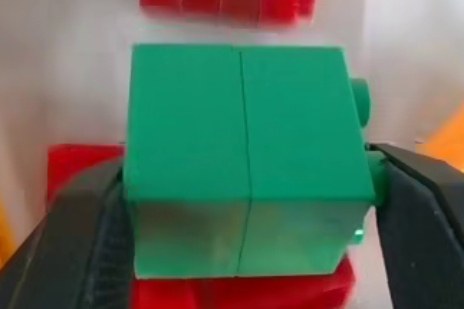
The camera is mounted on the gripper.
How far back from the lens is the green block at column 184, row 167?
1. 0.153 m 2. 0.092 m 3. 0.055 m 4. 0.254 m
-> 2. 0.092 m
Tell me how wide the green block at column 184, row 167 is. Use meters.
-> 0.020 m
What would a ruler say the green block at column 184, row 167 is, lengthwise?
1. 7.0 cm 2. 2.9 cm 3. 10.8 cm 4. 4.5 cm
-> 4. 4.5 cm
